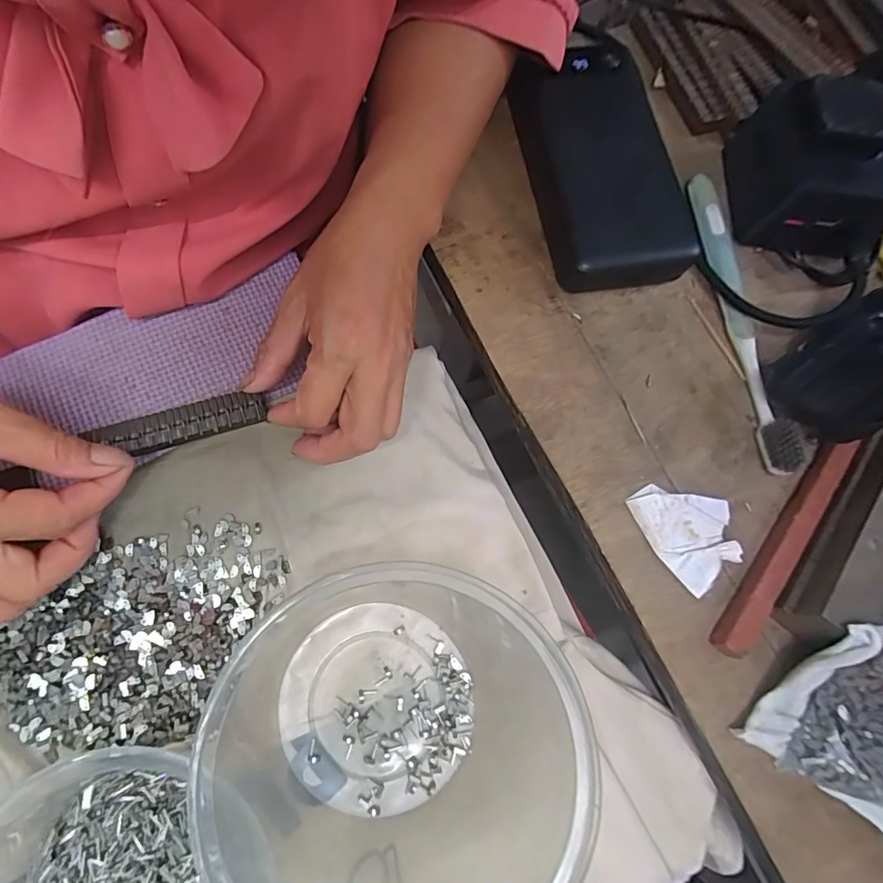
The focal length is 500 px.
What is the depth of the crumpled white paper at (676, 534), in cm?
24.5
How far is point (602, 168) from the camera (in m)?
0.276
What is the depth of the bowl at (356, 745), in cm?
20.9
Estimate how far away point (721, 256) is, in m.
0.270
